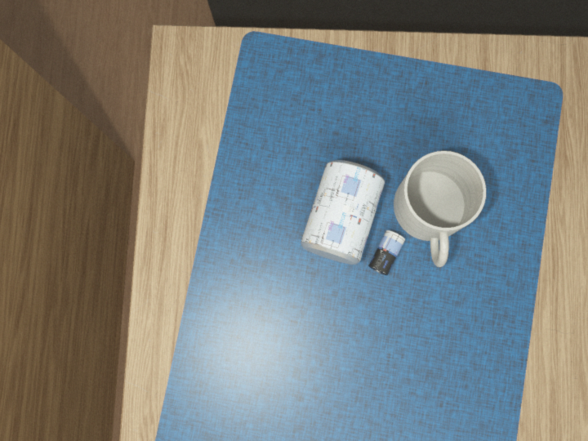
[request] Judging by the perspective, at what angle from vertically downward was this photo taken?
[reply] 9°
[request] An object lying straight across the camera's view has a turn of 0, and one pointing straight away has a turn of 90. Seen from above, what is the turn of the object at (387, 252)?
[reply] 63°
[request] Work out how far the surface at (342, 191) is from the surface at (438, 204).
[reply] 14cm
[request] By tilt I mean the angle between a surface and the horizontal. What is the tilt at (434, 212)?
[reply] 0°
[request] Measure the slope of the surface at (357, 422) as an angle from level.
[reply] 0°
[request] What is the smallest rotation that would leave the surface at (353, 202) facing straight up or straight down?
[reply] 12°
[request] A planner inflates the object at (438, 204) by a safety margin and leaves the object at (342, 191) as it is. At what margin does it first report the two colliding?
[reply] 2cm
